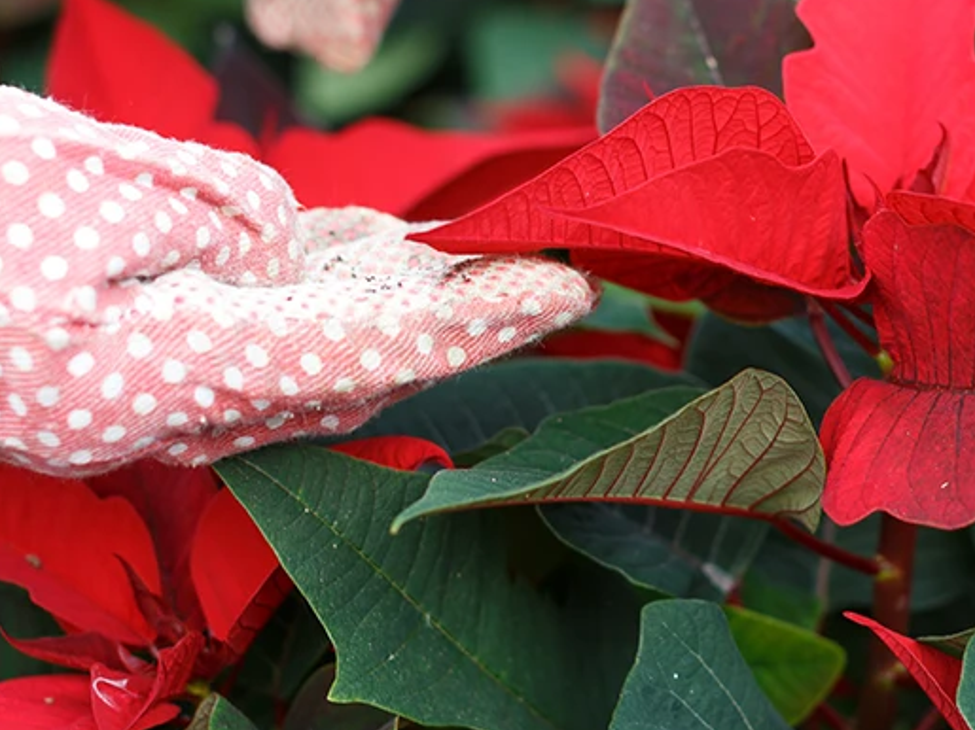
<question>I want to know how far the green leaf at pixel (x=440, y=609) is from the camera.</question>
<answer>About 0.493 meters.</answer>
